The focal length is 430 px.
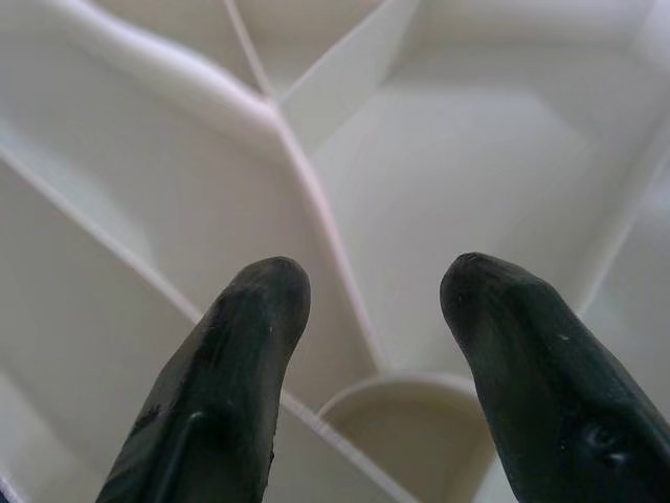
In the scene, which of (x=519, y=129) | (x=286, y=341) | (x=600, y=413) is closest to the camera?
(x=600, y=413)

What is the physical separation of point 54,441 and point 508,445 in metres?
0.125

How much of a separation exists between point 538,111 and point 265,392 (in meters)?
0.170

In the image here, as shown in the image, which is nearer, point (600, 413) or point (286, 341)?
point (600, 413)

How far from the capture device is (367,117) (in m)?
0.194

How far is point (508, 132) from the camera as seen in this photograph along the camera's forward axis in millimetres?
178

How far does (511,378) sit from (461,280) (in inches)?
1.07

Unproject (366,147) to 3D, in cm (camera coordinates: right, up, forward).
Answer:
(1.2, 4.4, 18.4)

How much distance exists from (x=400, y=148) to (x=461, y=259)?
9.3 cm

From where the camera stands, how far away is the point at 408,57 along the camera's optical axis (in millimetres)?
213

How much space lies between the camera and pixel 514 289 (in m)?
0.074

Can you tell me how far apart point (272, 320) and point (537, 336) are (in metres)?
0.044

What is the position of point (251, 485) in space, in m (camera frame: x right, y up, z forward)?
(-0.013, -0.036, 0.063)

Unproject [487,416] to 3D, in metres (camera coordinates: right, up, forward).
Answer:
(0.027, -0.031, 0.078)

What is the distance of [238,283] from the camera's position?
83mm

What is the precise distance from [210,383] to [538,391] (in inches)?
1.92

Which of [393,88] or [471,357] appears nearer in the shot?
[471,357]

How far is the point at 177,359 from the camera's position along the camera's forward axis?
0.214ft

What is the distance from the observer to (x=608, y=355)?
61mm

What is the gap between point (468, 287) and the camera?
0.288 ft

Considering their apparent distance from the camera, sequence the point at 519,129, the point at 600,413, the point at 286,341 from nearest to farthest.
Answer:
the point at 600,413
the point at 286,341
the point at 519,129

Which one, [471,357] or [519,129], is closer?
[471,357]

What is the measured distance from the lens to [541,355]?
0.064m
